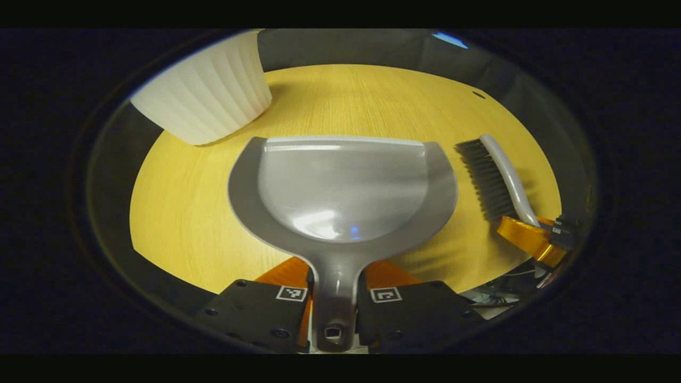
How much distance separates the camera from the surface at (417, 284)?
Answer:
72 mm.
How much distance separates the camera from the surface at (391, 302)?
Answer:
60 mm.
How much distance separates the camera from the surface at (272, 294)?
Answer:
65 mm.
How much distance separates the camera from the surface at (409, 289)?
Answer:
69 mm.
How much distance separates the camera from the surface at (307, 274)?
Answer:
92 mm.
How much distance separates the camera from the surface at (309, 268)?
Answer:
100 mm.
